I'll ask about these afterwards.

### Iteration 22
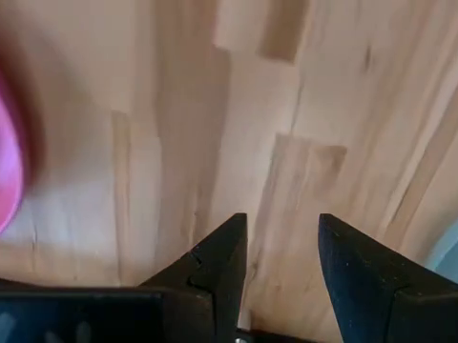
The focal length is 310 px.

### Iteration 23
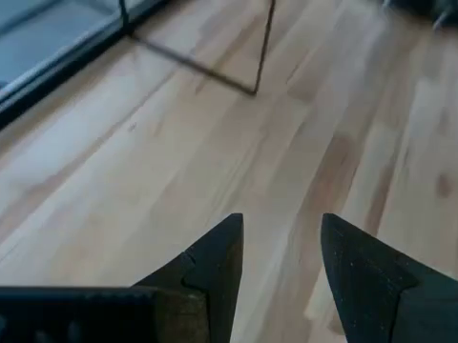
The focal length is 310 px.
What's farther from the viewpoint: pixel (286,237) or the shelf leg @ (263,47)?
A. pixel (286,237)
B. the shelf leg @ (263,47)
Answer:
B.
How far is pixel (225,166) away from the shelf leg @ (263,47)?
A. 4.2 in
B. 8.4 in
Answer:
B.
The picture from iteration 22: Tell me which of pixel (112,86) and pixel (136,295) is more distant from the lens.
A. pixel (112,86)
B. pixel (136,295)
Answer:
A.
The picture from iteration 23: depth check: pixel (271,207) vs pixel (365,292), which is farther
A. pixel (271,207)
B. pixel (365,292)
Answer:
A.
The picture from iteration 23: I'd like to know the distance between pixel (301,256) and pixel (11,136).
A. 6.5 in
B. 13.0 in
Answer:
B.
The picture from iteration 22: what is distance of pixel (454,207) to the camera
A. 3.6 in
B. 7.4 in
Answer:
B.
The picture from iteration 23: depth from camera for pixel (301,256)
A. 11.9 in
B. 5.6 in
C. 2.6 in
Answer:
A.
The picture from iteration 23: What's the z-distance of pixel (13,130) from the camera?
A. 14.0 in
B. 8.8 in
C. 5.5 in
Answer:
A.
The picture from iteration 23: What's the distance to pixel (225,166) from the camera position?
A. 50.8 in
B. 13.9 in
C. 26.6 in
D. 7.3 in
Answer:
B.
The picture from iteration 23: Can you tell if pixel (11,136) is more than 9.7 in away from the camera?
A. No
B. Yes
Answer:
B.
